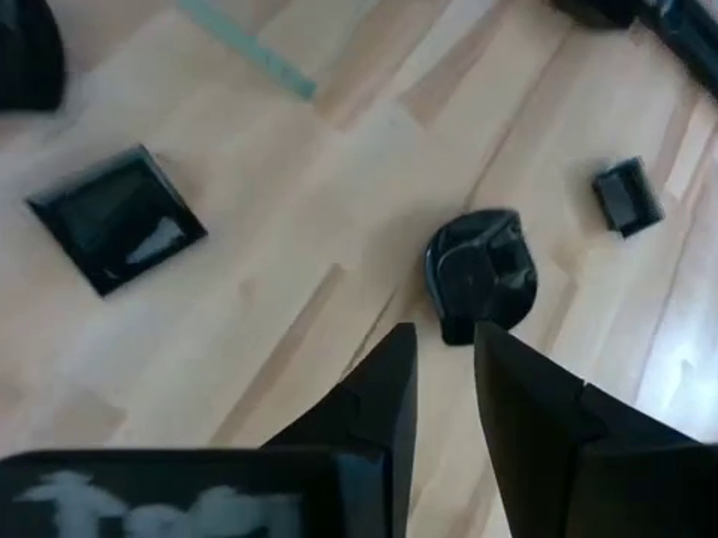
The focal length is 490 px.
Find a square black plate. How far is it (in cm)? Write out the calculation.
Position in the image: (121, 223)
Opposite edges: (64, 250), (169, 184)
Span in pixels = sqrt((169 - 64)**2 + (250 - 184)**2) = 124 px
True span ~ 6.1 cm
Depth = focal length * true span / span in pixels = 490 * 6.1 / 124 = 24.1 cm
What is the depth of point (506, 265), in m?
0.339
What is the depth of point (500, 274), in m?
0.336
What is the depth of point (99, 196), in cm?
25.4
